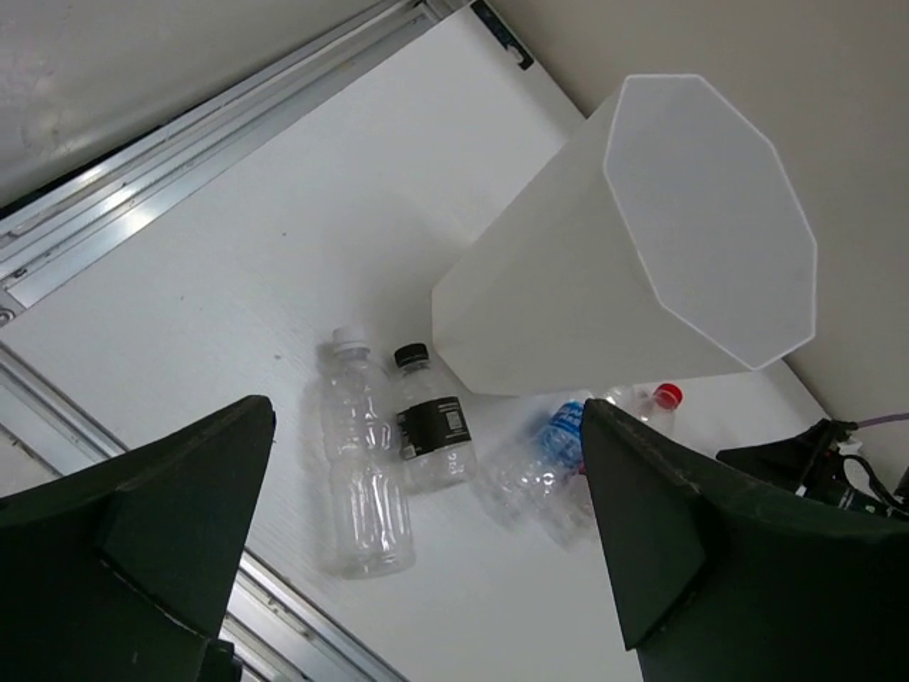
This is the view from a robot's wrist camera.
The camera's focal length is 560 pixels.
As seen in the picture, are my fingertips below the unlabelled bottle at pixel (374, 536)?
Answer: No.
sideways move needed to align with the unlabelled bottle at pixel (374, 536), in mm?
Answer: Probably 50 mm left.
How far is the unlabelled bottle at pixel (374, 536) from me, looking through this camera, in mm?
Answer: It's about 442 mm away.
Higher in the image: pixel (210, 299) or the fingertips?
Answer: In the image, pixel (210, 299) appears higher than the fingertips.
